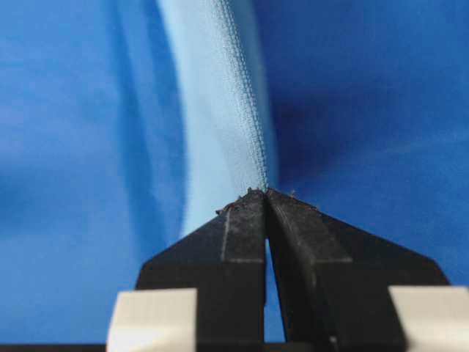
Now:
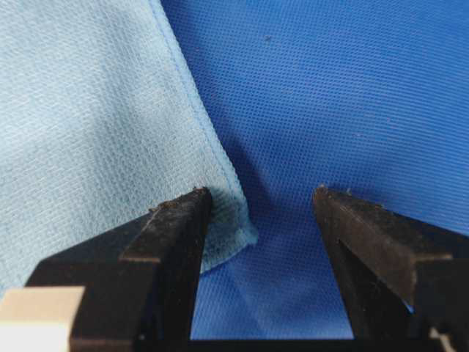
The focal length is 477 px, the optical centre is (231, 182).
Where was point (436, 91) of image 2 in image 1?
out of view
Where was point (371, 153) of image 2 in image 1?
out of view
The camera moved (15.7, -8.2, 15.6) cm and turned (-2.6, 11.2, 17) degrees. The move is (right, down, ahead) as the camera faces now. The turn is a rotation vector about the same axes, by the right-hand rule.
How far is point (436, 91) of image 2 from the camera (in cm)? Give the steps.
Match in image 1: out of view, so can't triangulate
Depth by eye ≈ 17.5 cm
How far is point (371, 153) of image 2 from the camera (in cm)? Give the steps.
Match in image 1: out of view, so can't triangulate
Depth by eye ≈ 17.1 cm
